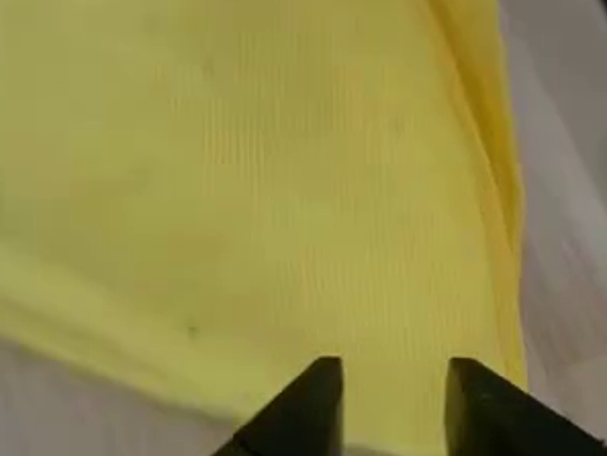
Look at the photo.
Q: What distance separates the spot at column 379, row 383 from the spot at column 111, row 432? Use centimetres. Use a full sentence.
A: In the real scene, the spot at column 379, row 383 and the spot at column 111, row 432 are separated by 6.8 cm, point to point.
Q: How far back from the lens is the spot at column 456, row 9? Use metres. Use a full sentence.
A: The spot at column 456, row 9 appears at a camera distance of 0.228 m.
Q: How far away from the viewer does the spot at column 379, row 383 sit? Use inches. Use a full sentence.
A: The spot at column 379, row 383 appears at a camera distance of 6.8 in.
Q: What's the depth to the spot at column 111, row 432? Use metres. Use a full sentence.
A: The spot at column 111, row 432 has a depth from the camera of 0.155 m.
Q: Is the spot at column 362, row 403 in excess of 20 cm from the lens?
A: No
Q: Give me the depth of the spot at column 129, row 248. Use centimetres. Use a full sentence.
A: The spot at column 129, row 248 is at a depth of 17.4 cm.
